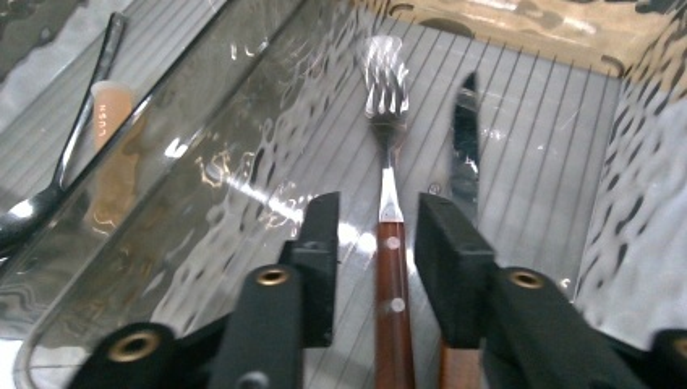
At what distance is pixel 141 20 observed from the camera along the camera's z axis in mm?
247

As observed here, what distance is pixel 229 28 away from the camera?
14.1cm

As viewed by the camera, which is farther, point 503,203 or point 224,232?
point 503,203

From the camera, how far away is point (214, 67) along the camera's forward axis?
0.141m

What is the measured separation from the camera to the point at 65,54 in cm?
22.8

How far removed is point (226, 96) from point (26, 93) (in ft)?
0.603

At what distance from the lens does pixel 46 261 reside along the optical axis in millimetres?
105

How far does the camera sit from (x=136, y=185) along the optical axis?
4.95 inches

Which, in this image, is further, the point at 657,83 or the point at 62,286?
the point at 657,83

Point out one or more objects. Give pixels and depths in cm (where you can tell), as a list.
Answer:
- knife [464,138]: 19.1 cm
- spoon [20,219]: 17.4 cm
- fork [388,89]

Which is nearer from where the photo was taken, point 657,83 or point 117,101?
point 657,83

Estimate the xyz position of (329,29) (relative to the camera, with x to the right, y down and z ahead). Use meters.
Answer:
(-0.006, -0.081, 0.170)

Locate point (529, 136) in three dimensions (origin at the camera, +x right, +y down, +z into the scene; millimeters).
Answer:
(102, -32, 191)

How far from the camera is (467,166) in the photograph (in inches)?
7.22

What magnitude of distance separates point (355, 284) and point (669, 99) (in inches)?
6.11

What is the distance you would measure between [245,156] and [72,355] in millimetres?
84

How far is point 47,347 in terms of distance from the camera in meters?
0.088

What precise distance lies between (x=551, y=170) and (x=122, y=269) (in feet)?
0.635
